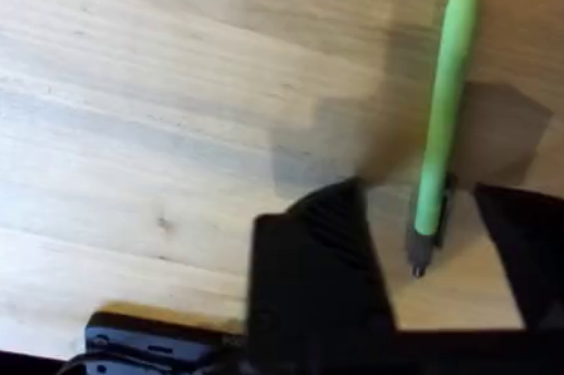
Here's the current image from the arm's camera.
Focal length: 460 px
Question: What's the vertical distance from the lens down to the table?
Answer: The camera is at 6.6 in.

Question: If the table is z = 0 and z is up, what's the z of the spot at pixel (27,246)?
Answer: It's 0.0 in up.

